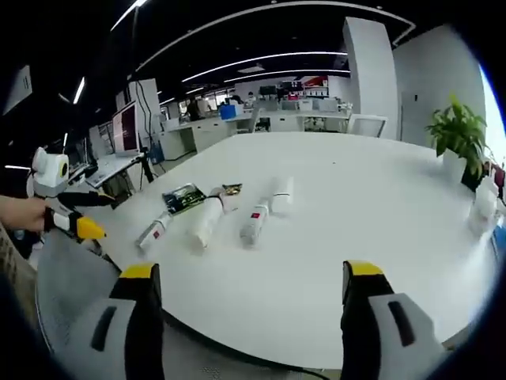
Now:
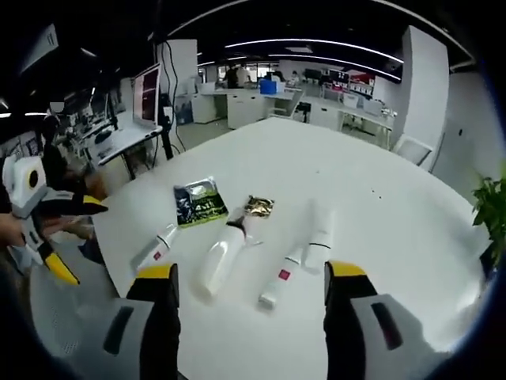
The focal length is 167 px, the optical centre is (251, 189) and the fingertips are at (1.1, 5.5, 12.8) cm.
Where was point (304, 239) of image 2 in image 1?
[269, 195]
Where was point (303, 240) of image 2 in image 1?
[268, 196]
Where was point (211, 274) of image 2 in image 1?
[199, 227]
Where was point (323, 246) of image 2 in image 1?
[284, 195]
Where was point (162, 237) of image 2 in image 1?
[158, 220]
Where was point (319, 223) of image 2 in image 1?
[280, 187]
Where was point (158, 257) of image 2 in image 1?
[157, 236]
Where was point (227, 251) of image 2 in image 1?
[210, 213]
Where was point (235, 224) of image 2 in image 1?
[214, 196]
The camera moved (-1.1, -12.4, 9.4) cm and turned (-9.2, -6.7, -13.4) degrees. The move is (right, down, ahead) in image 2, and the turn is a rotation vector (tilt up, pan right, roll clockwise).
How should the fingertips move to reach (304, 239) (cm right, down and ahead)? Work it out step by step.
In image 1: (269, 195)
Lens distortion: small
Corrected for the turn = (269, 195) rotated by (9.2, 6.7, 13.4) degrees = (290, 175)
Shift in y = 175 - 239 = -64 px
Pixels from centre = 175 - 189 = -14 px
Depth = (focal length * move down - pixels from centre * move ahead) / shift = (167 * (-12.4) - (-14) * 9.4) / (-64) = (-2070.8 - (-131.6)) / (-64) = -1939.2 / (-64) = 30.3 cm
Right of the camera: about 10.4 cm
Down from the camera: about 9.7 cm
From the fingertips = (right, down, depth) - fingertips = (10.4, 9.7, 30.3) - (1.1, 5.5, 12.8) = (9.3, 4.2, 17.5) cm
Is that point where the fingertips would close? no
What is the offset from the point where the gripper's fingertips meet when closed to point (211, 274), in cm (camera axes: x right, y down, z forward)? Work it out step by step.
In image 1: (199, 227)
Lens distortion: too large to triangulate
Depth by eye: about 22.5 cm
Right of the camera: about -6.0 cm
Down from the camera: about 12.8 cm
From the fingertips = (right, down, depth) - fingertips = (-6.0, 12.8, 22.5) - (1.1, 5.5, 12.8) = (-7.1, 7.3, 9.7) cm
Is that point where the fingertips would close? no
